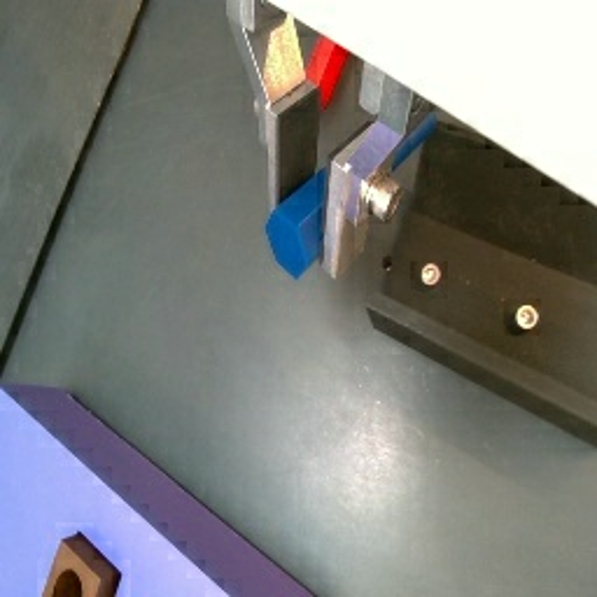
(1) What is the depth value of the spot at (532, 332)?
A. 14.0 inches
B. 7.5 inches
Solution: B
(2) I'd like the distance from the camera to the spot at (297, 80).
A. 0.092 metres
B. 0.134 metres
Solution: B
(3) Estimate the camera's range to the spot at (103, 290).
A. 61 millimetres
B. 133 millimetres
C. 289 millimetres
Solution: C
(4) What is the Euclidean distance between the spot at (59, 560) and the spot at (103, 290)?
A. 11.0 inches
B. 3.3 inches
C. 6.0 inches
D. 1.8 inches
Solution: C
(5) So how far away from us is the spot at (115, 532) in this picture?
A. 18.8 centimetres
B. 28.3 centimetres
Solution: A
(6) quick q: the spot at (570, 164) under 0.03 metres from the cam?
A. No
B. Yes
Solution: A
